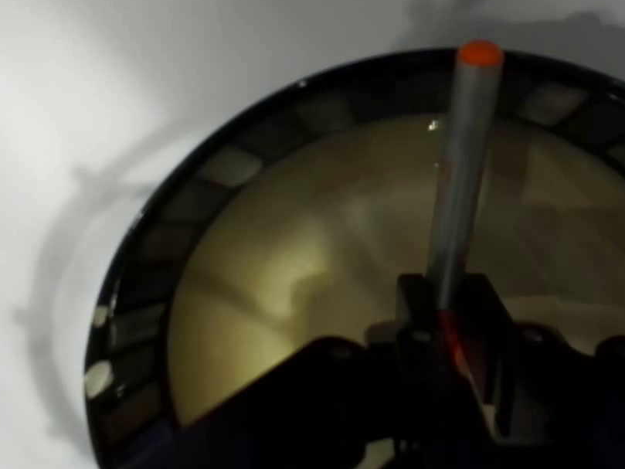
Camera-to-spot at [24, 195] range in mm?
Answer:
About 203 millimetres from the camera.
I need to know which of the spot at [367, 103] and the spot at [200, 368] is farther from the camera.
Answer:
The spot at [200, 368].
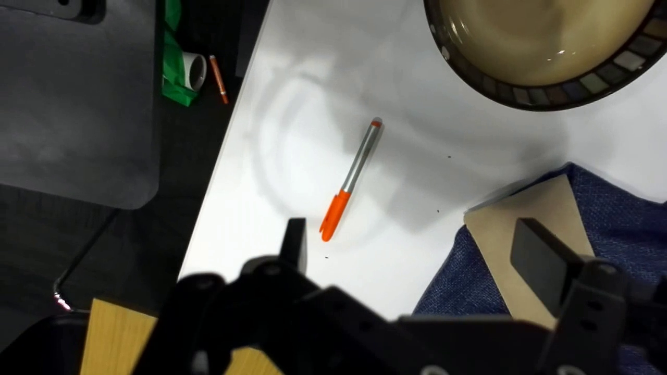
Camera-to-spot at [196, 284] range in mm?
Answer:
About 105 millimetres from the camera.
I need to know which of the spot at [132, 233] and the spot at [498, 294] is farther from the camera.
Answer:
The spot at [132, 233].
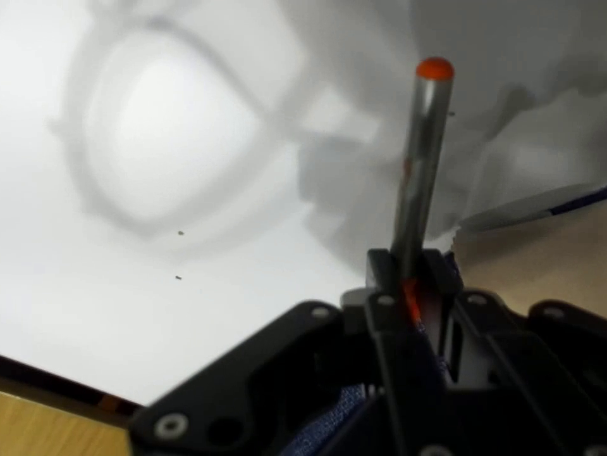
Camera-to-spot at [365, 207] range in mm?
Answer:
About 235 millimetres from the camera.
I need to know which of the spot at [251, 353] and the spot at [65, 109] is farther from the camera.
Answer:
The spot at [65, 109].
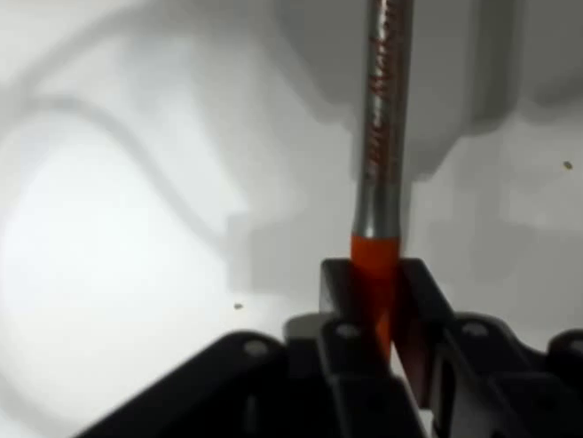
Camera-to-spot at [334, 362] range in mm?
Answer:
About 117 millimetres from the camera.
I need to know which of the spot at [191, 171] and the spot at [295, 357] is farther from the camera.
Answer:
The spot at [191, 171].
